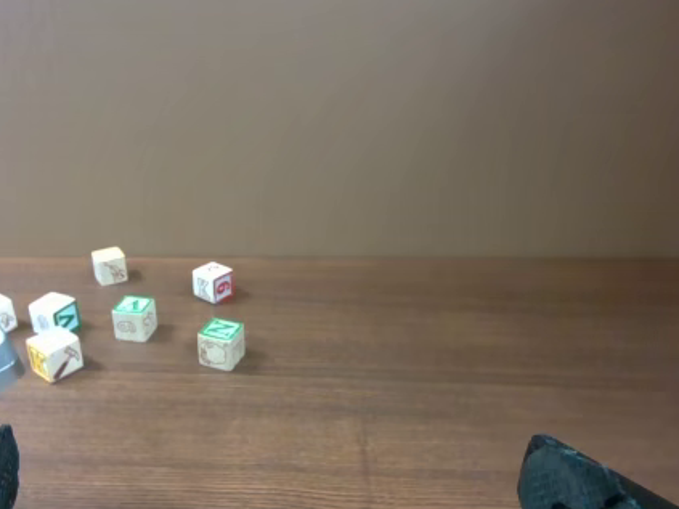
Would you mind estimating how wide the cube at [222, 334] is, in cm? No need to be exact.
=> Around 4 centimetres
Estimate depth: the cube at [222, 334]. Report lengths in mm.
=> Around 425 millimetres
